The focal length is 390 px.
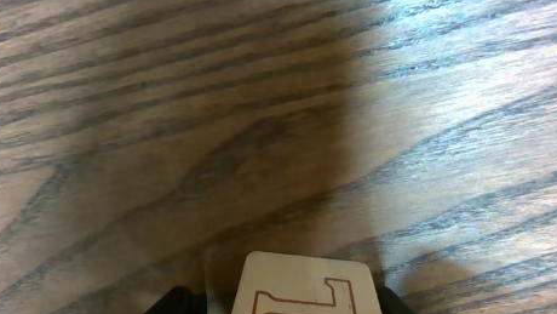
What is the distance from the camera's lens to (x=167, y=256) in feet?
0.317

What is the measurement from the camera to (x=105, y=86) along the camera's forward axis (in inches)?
3.37

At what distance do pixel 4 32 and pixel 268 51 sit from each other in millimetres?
57

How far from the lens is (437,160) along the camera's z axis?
8.5 centimetres

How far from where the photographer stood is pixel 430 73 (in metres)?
0.080

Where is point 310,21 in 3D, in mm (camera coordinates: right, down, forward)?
(6, -27, 79)

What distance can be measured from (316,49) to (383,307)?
0.055 metres

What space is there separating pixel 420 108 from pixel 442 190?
0.019 meters

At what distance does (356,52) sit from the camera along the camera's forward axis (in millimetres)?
80

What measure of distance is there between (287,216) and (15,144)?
2.61 inches

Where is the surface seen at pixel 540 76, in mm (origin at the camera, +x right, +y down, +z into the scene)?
(52, -16, 79)

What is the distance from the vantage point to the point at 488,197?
87mm

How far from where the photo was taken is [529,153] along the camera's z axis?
0.273ft

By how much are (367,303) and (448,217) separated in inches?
1.08

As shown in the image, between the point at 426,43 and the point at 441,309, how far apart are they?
6.3 cm

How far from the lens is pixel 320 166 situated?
0.087m

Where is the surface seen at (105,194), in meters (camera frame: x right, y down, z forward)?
(-0.041, 0.009, 0.093)

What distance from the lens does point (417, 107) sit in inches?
3.24
